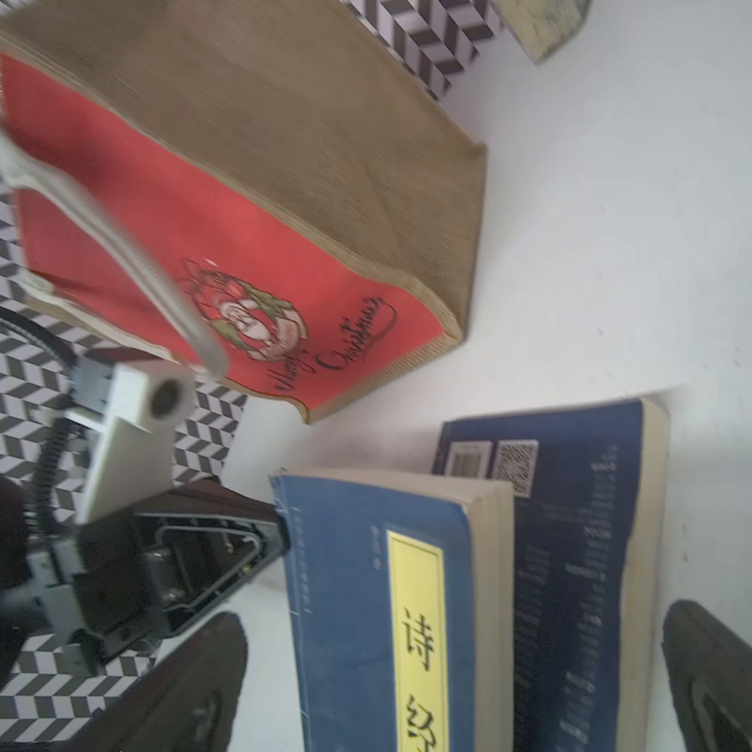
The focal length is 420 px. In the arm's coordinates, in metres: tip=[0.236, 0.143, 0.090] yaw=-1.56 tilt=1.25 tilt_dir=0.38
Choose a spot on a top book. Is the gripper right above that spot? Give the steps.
Top book: at (348, 587)
Going straight down, the gripper lands at: (582, 653)
Gap right in the picture ≈ -0.060 m
Gap up in the picture ≈ 0.019 m
Picture right, in the arm's axes = (cos(yaw), sin(yaw)) = (cos(-1.56), sin(-1.56)) = (0.011, -1.000)
Picture up, in the arm's axes = (-sin(yaw), cos(yaw)) = (1.000, 0.011)
Move = gap right * picture right + gap up * picture up = -0.060 * (0.011, -1.000) + 0.019 * (1.000, 0.011) = (0.018, 0.060) m
Target = tip + move = (0.236, 0.143) + (0.018, 0.060) = (0.254, 0.203) m
Length of the move = sqrt(0.018^2 + 0.060^2) = 0.063 m
Lined up (within 0.02 m)? 0.063 >= 0.02, so no
